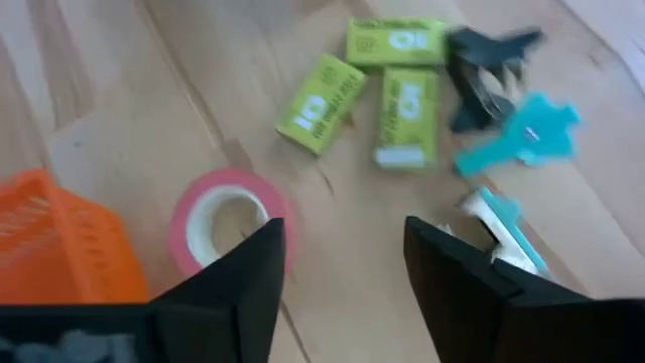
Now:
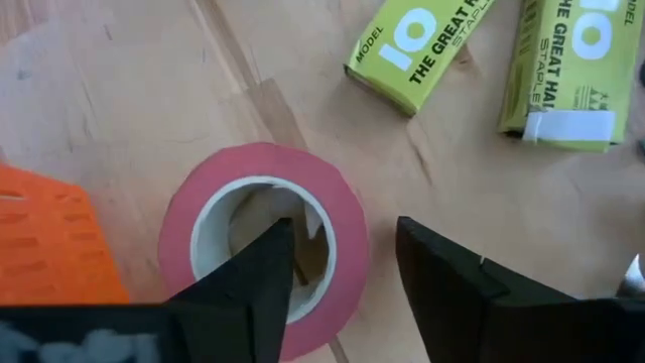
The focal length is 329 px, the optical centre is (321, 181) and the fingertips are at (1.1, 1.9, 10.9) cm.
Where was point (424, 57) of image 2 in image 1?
[320, 123]
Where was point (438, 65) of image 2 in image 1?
[328, 127]
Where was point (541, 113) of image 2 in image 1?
[382, 151]
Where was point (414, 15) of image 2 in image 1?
[313, 99]
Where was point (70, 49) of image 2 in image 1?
[108, 125]
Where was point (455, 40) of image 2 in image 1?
[335, 114]
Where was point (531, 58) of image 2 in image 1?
[380, 120]
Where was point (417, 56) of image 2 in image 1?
[316, 123]
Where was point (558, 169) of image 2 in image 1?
[407, 182]
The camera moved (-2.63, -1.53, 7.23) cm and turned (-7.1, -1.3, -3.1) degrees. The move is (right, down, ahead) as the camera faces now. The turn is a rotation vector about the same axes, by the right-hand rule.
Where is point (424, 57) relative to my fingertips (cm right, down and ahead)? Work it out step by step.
Same point in image 1: (320, 123)
Lens distortion: small
With the camera's turn undone = (320, 123) rotated by (7.1, 1.3, 3.1) degrees = (332, 80)
Shift in x = 332 - 424 = -92 px
Pixels from centre = 332 - 321 = 11 px
Depth = (focal length × move right - pixels from centre × move ahead) / shift = (329 × (-2.63) - 11 × 7.23) / (-92) = (-865.27 - 79.53) / (-92) = -944.8 / (-92) = 10.3 cm
Right of the camera = (x - centre x) × depth / focal length = (424 - 321) × 10.3 / 329 = 3.2 cm
Down from the camera = (y - centre y) × depth / focal length = (57 - 181) × 10.3 / 329 = -3.9 cm
From the fingertips = (right, down, depth) - fingertips = (3.2, -3.9, 10.3) - (1.1, 1.9, 10.9) = (2.1, -5.8, -0.6) cm
Between the fingers? no
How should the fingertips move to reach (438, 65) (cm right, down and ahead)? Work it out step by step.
Same point in image 1: (328, 127)
Lens distortion: small
With the camera's turn undone = (328, 127) rotated by (7.1, 1.3, 3.1) degrees = (340, 85)
Shift in x = 340 - 438 = -98 px
Pixels from centre = 340 - 321 = 19 px
Depth = (focal length × move right - pixels from centre × move ahead) / shift = (329 × (-2.63) - 19 × 7.23) / (-98) = (-865.27 - 137.37) / (-98) = -1002.64 / (-98) = 10.2 cm
Right of the camera = (x - centre x) × depth / focal length = (438 - 321) × 10.2 / 329 = 3.6 cm
Down from the camera = (y - centre y) × depth / focal length = (65 - 181) × 10.2 / 329 = -3.6 cm
From the fingertips = (right, down, depth) - fingertips = (3.6, -3.6, 10.2) - (1.1, 1.9, 10.9) = (2.5, -5.5, -0.7) cm
Between the fingers? no
